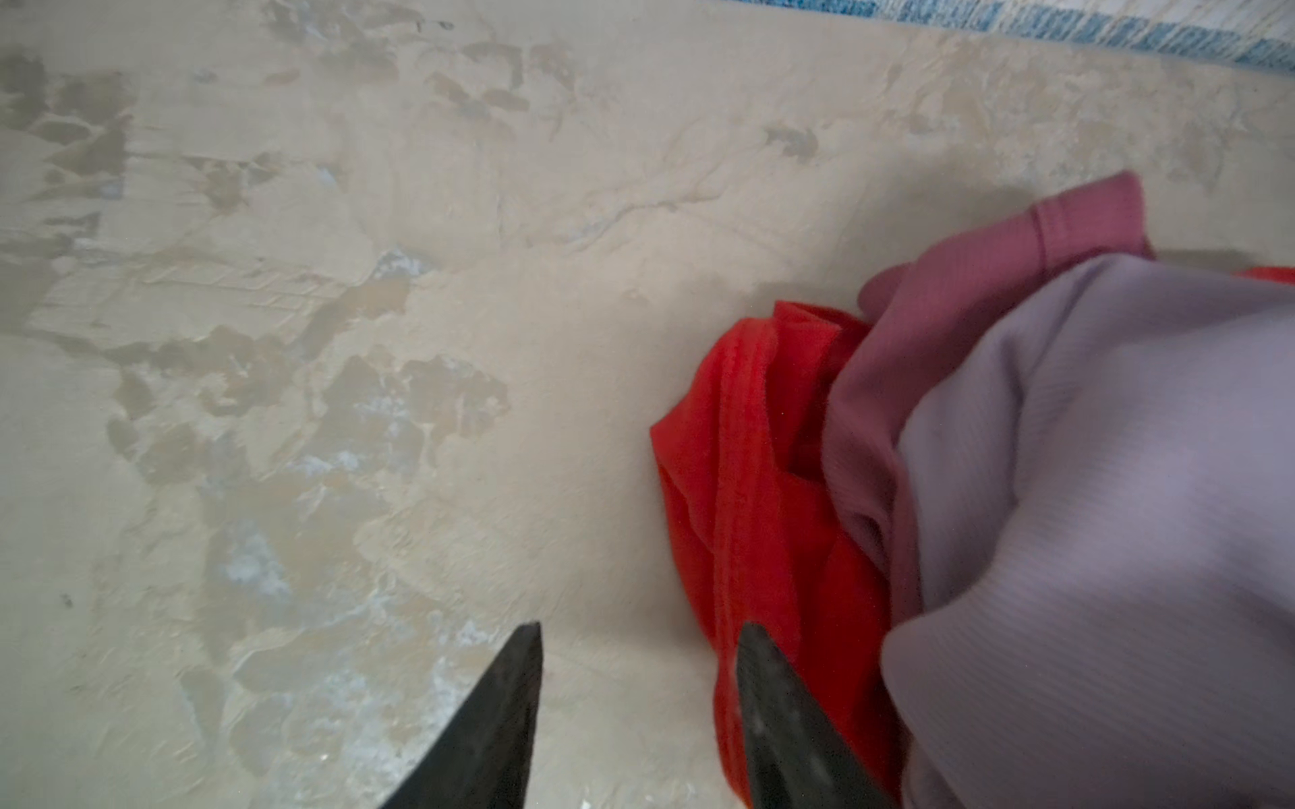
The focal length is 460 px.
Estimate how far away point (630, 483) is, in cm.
15.3
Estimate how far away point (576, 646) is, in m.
0.14
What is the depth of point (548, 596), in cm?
14.3
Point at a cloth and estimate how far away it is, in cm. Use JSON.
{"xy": [771, 563], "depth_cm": 11.3}
